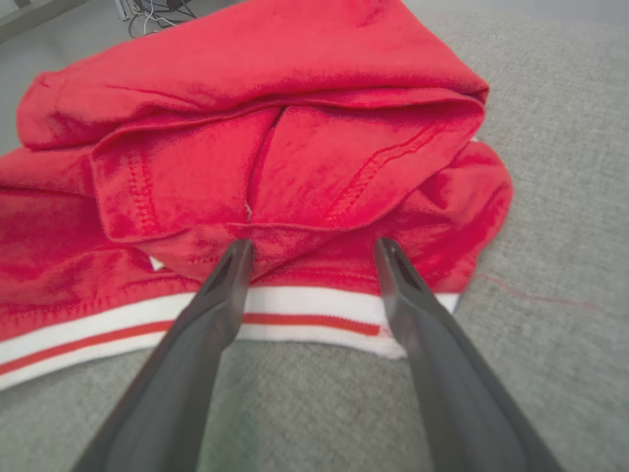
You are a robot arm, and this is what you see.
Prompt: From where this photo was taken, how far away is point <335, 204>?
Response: 0.117 metres

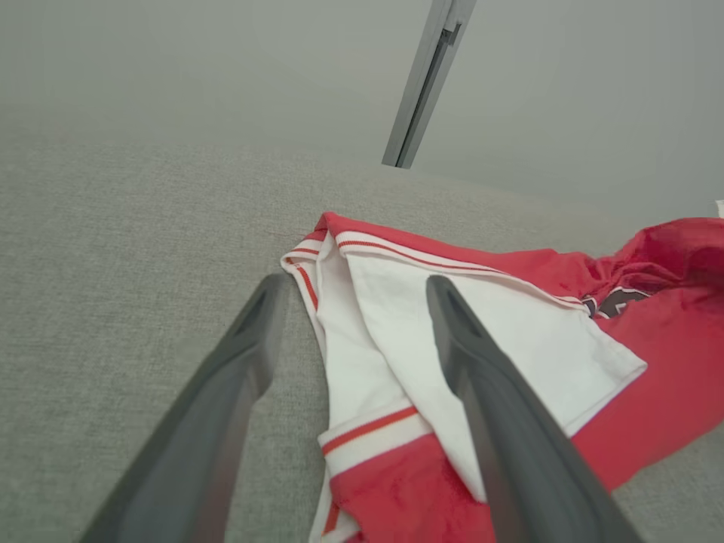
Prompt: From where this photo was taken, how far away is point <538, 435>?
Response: 0.061 metres

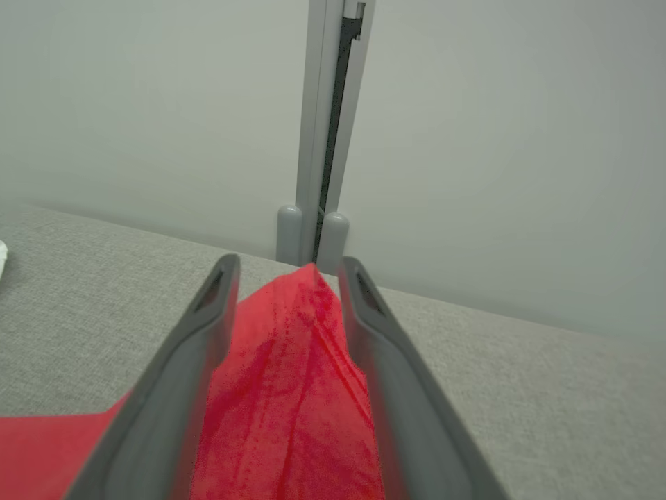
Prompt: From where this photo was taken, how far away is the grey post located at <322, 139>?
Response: 0.459 metres

